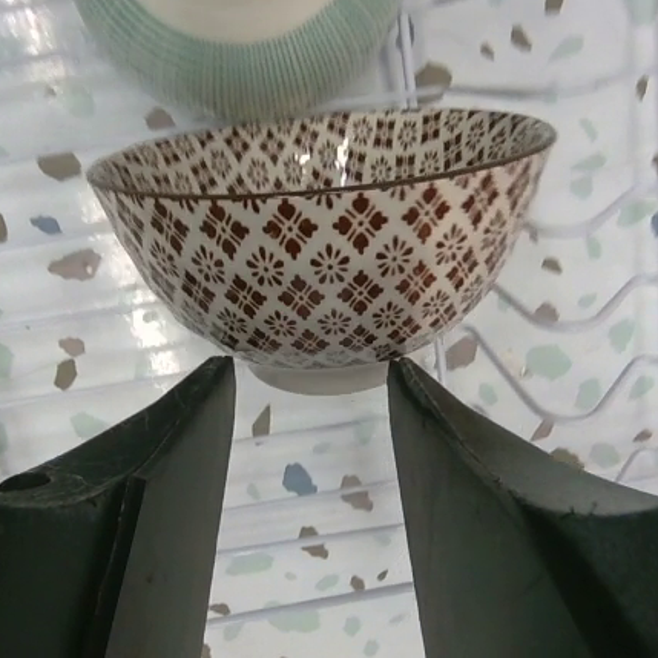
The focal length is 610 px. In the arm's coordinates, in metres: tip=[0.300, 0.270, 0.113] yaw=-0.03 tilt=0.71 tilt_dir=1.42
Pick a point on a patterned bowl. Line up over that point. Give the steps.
Patterned bowl: pixel (321, 244)
Spot straight below the gripper: (308, 371)
Error right in the image: about 0.000 m
Error up in the image: about 0.034 m
Image right, in the arm's axes = (cos(yaw), sin(yaw)) = (cos(-0.03), sin(-0.03)) = (1.000, -0.030)
Image up, in the arm's axes = (-sin(yaw), cos(yaw)) = (0.030, 1.000)
Move = error right * image right + error up * image up = 0.000 * (1.000, -0.030) + 0.034 * (0.030, 1.000) = (0.001, 0.034) m
Target = tip + move = (0.300, 0.270) + (0.001, 0.034) = (0.301, 0.304) m
Distance to move = sqrt(0.001^2 + 0.034^2) = 0.034 m
Already lined up (within 0.02 m)? 0.034 >= 0.02, so no
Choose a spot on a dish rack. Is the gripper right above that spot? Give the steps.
Dish rack: pixel (628, 344)
Spot straight below the gripper: (308, 371)
Error right in the image: about 0.151 m
Error up in the image: about -0.022 m (measured in the arm's xy plane; from this camera angle, the point appears above the landing spot)
Image right, in the arm's axes = (cos(yaw), sin(yaw)) = (cos(-0.03), sin(-0.03)) = (1.000, -0.030)
Image up, in the arm's axes = (-sin(yaw), cos(yaw)) = (0.030, 1.000)
Move = error right * image right + error up * image up = 0.151 * (1.000, -0.030) + (-0.022) * (0.030, 1.000) = (0.150, -0.027) m
Target = tip + move = (0.300, 0.270) + (0.150, -0.027) = (0.450, 0.243) m
Distance to move = sqrt(0.150^2 + (-0.027)^2) = 0.152 m
Lined up (within 0.02 m)? 0.152 >= 0.02, so no
